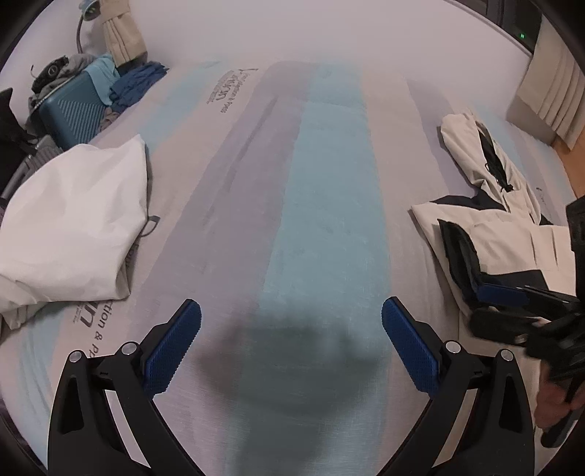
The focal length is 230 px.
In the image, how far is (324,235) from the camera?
0.299 m

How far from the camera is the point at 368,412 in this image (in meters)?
0.175

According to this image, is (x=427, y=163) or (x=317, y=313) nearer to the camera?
(x=317, y=313)

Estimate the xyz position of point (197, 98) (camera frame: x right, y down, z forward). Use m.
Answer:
(-0.269, -0.412, 0.529)

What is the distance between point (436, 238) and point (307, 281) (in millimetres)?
193

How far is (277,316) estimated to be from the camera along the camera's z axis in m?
0.237

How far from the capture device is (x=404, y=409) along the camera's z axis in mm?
172

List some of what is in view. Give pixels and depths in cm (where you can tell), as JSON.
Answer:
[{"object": "striped bed sheet", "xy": [322, 205], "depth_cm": 32.7}, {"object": "teal suitcase", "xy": [70, 117]}, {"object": "folded white garment", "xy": [70, 227]}]

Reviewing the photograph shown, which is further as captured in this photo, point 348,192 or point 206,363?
point 348,192

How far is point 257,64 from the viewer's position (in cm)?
60.7

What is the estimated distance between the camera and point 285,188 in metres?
0.347

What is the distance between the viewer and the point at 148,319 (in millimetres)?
227

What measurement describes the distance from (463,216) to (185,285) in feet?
1.343

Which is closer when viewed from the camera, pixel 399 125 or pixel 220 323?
pixel 220 323

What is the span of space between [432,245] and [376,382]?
0.200 m

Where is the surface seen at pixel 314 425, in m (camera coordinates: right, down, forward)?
(0.025, 0.188, 0.172)

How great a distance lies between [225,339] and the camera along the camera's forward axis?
222mm

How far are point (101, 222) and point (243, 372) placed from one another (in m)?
0.281
